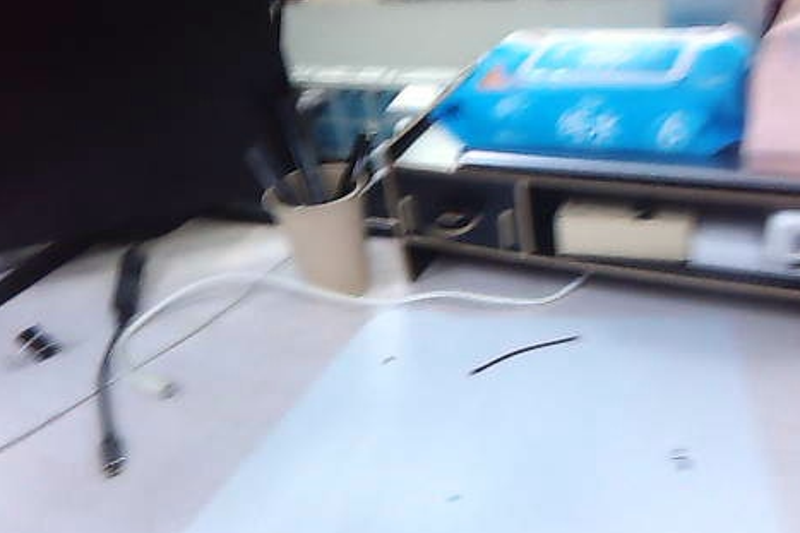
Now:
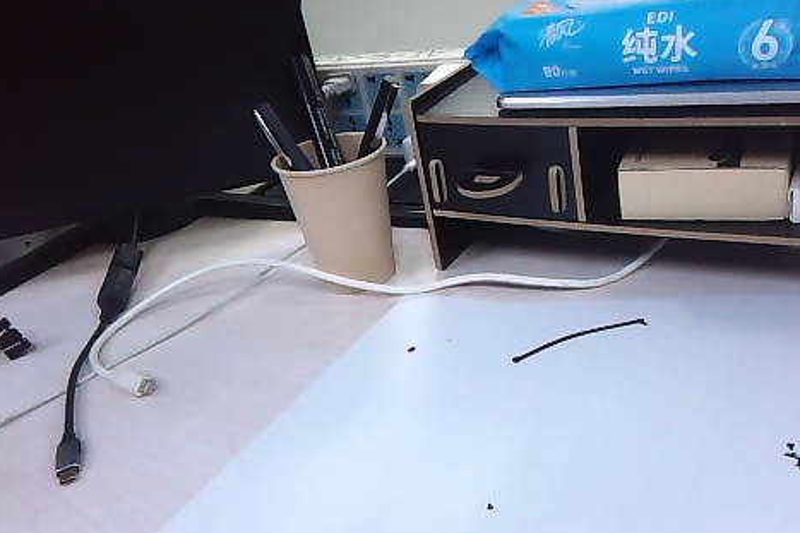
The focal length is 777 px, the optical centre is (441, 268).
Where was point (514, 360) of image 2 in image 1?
[472, 373]
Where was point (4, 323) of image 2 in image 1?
[36, 328]
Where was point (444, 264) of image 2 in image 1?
[413, 278]
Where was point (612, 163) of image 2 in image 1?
[551, 208]
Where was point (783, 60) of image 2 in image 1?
[686, 143]
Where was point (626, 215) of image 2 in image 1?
[563, 250]
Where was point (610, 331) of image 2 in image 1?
[550, 348]
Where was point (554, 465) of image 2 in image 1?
[501, 463]
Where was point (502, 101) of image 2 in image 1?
[464, 155]
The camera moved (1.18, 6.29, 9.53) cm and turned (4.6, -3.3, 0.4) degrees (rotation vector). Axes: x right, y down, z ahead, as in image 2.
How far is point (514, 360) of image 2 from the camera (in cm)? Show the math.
Same point in image 1: (472, 373)
Lens distortion: small
With the camera's turn undone = (472, 373) rotated by (-4.6, 3.3, -0.4) degrees = (519, 438)
Shift in y = 438 - 360 = 78 px
Pixels from centre = 438 - 268 = 170 px
Depth = (focal length * move down - pixels from centre * move ahead) / shift = (777 * 6.29 - 170 * 9.53) / 78 = (4887.33 - 1620.1) / 78 = 3267.23 / 78 = 41.9 cm
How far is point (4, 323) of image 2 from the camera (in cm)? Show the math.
Same point in image 1: (36, 328)
Lens distortion: small
With the camera's turn undone = (36, 328) rotated by (-4.6, 3.3, -0.4) degrees = (88, 391)
Shift in x = 88 - 4 = 84 px
Pixels from centre = 88 - 441 = -353 px
Depth = (focal length * move right - pixels from centre * move ahead) / shift = (777 * 1.18 - (-353) * 9.53) / 84 = (916.86 - (-3364.09)) / 84 = 4280.95 / 84 = 51.0 cm
